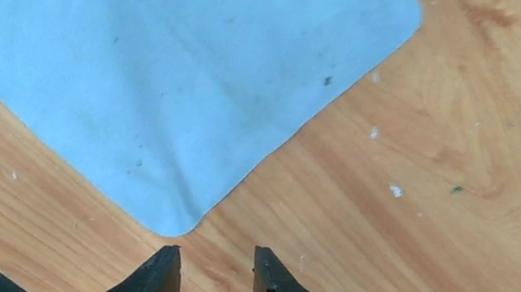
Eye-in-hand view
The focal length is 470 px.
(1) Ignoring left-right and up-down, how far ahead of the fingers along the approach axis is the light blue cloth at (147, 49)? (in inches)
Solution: 2.6 inches
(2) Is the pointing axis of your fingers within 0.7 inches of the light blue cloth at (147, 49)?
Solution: no
